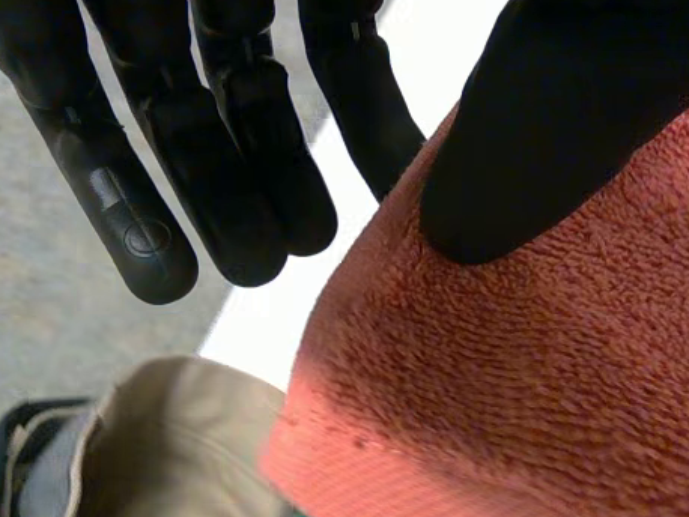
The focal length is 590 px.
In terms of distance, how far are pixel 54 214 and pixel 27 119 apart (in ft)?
0.286

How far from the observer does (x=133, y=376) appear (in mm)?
229

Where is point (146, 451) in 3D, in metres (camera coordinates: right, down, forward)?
(-0.087, 0.085, 0.250)

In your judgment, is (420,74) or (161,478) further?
(420,74)

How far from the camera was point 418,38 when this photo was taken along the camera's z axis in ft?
1.776

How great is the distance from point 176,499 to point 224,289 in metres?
0.383

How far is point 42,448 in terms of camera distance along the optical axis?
0.221 metres

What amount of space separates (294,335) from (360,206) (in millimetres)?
112

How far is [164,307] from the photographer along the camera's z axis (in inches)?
23.06

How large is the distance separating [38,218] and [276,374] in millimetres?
286

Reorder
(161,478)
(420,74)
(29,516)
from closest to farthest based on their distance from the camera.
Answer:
(29,516) → (161,478) → (420,74)

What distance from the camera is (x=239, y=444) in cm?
24.4

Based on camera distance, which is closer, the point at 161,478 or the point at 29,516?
the point at 29,516

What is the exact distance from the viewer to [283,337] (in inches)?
17.41

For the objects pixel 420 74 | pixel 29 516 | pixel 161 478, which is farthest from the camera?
pixel 420 74

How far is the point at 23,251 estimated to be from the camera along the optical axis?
1.728ft

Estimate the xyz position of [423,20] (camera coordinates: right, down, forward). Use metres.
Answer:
(0.072, -0.219, 0.558)

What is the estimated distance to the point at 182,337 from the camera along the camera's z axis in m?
0.595

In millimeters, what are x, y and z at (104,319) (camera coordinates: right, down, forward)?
(-233, 59, 560)

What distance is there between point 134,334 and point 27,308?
0.326ft

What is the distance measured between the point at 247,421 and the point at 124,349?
0.369m

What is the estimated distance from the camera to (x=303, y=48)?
2.114 feet
